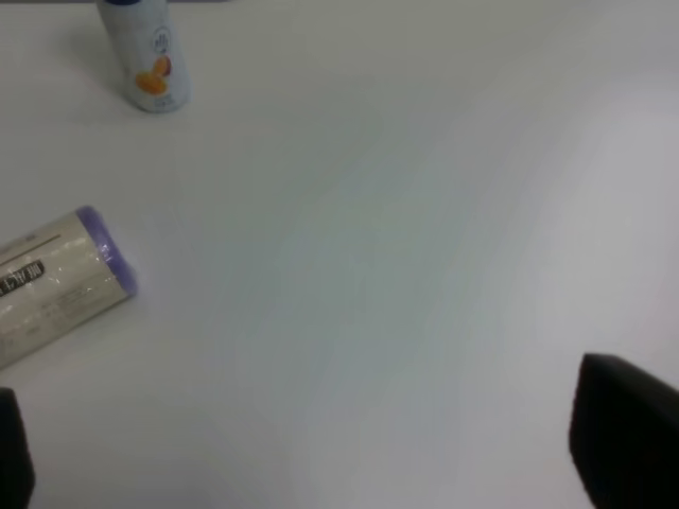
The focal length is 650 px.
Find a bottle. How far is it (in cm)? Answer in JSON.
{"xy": [140, 29], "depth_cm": 46.7}
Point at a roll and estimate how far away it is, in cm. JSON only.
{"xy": [65, 273], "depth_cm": 38.9}
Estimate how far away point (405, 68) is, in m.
0.56
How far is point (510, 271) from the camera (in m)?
0.44
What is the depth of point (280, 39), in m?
0.58
